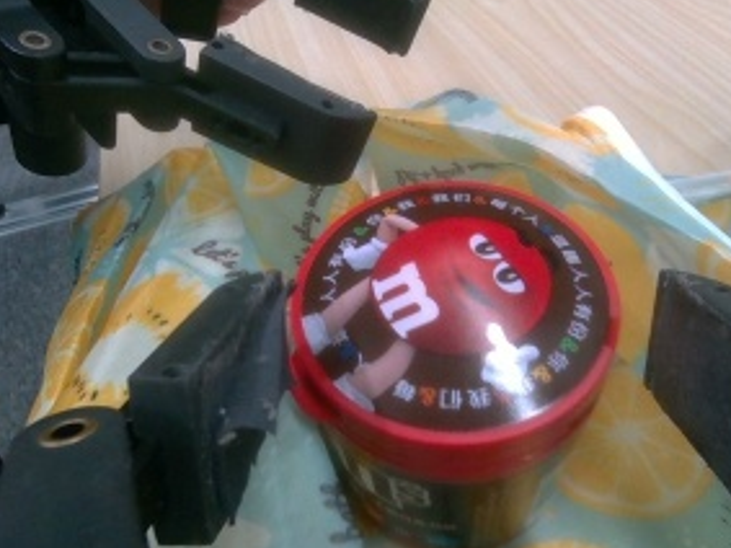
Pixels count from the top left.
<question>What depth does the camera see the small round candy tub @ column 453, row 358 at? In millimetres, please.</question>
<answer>97 millimetres</answer>
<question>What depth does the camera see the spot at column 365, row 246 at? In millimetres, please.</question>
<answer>116 millimetres</answer>
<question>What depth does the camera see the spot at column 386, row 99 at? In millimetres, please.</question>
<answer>278 millimetres</answer>
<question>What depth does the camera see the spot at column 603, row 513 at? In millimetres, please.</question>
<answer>146 millimetres</answer>
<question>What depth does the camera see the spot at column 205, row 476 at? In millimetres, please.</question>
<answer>69 millimetres</answer>
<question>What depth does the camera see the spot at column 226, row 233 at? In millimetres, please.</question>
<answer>141 millimetres</answer>
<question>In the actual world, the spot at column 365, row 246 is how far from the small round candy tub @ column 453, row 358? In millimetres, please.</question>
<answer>32 millimetres</answer>
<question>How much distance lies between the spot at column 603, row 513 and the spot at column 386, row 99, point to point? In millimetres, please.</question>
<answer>208 millimetres</answer>
